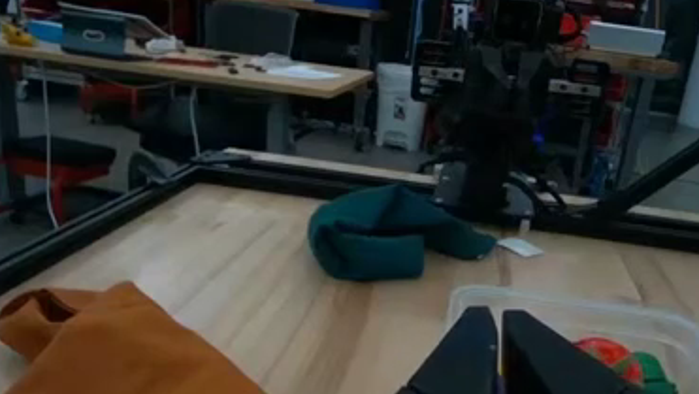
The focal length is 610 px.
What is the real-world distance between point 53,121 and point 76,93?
27.6 centimetres

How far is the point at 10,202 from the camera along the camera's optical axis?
2.909m

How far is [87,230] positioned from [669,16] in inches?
210.39

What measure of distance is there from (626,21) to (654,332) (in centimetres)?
357.4

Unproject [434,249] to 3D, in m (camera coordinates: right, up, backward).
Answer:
(0.093, -0.057, -0.652)

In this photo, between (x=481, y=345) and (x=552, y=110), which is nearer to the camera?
(x=481, y=345)

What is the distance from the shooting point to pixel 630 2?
3.424 m

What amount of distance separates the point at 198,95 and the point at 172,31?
228.5cm

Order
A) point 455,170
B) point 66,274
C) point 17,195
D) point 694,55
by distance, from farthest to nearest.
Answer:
point 694,55
point 17,195
point 455,170
point 66,274

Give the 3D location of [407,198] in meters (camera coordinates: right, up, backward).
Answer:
(0.062, -0.002, -0.630)

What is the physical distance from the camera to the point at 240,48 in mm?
3113

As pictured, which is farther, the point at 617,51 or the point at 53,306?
the point at 617,51

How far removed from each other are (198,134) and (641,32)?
1886 millimetres

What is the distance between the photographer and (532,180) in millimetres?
782

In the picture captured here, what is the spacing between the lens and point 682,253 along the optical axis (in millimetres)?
699

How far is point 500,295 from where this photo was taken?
1.333 ft

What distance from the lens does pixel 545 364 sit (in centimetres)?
7.8

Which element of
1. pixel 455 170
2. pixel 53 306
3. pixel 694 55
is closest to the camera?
pixel 53 306

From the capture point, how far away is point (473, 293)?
0.405 meters

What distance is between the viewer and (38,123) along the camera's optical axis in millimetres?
3450

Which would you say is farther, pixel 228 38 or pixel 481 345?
pixel 228 38

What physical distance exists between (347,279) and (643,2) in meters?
3.508

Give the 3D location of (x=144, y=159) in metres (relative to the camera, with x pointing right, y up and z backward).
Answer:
(-0.243, 0.044, -0.787)
